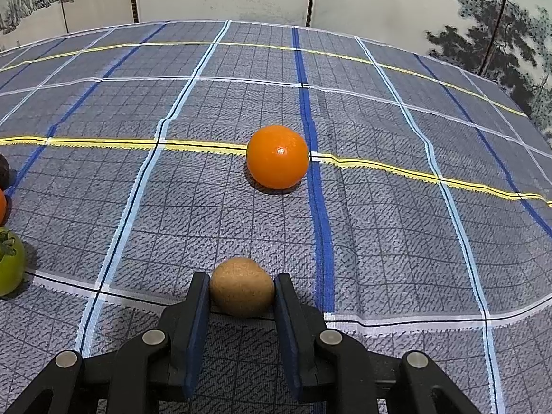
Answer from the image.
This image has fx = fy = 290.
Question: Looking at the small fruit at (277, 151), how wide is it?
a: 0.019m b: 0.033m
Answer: b

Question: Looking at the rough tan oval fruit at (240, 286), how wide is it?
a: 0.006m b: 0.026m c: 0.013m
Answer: b

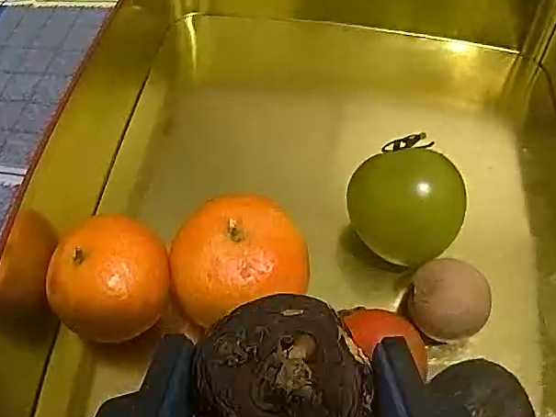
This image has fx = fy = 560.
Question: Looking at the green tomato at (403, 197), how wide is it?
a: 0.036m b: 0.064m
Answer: a

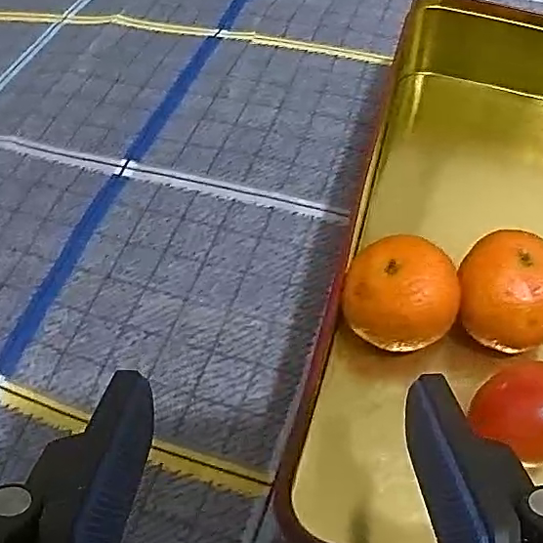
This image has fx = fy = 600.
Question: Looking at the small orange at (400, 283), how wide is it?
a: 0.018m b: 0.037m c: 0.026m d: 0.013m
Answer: b

